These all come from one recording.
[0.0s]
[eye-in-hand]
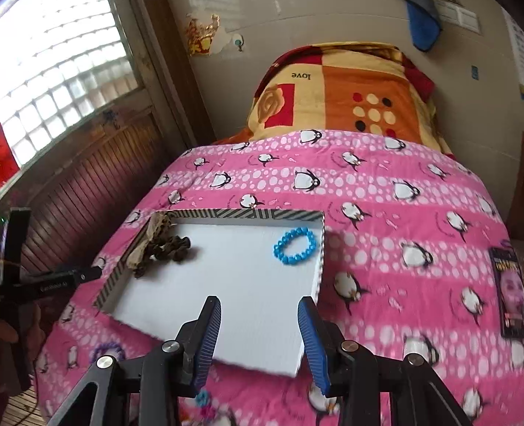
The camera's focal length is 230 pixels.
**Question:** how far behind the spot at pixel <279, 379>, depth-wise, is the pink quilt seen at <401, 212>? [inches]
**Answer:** 5.5 in

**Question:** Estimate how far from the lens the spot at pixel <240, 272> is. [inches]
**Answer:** 12.4 in

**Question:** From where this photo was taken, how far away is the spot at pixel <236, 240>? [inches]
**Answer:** 14.3 in

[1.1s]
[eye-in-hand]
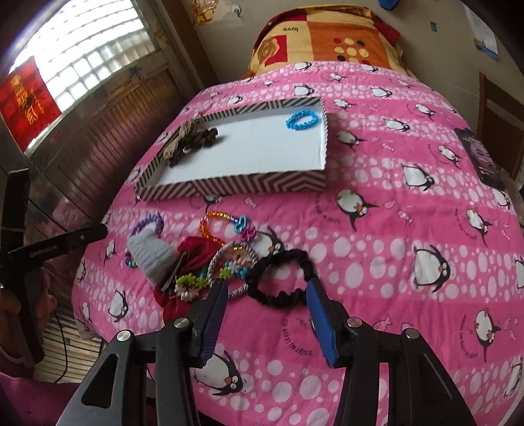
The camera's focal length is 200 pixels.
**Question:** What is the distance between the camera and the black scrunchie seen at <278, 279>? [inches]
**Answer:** 7.8 in

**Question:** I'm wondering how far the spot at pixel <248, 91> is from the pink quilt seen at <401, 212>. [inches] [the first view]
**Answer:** 27.4 in

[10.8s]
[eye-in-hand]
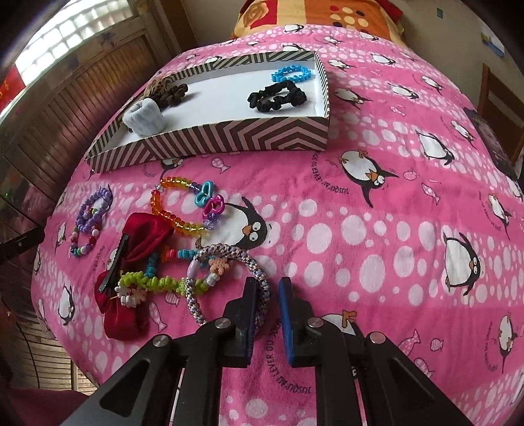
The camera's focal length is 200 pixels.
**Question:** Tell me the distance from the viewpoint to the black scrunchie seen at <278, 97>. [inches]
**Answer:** 7.3 in

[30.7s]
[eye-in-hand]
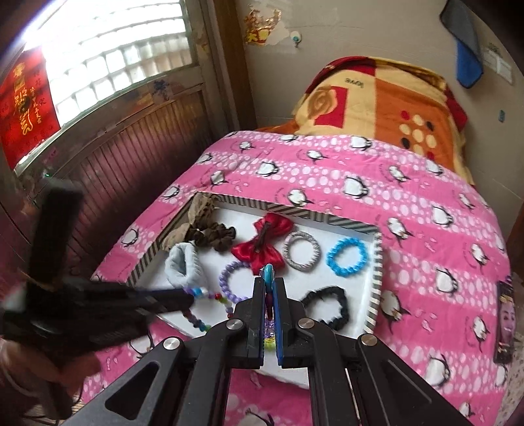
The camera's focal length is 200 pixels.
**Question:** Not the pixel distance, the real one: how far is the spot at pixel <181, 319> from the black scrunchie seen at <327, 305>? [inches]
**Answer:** 7.8 in

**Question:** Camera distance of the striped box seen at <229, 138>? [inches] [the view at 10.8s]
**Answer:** 6.4 in

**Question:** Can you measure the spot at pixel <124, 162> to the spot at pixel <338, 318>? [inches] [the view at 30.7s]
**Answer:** 23.6 in

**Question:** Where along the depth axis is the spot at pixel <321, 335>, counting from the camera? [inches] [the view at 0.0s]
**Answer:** 3.1 in

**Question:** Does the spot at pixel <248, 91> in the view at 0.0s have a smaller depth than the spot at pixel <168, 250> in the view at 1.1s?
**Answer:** no

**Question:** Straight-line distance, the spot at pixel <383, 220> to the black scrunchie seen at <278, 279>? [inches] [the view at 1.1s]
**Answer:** 5.3 in

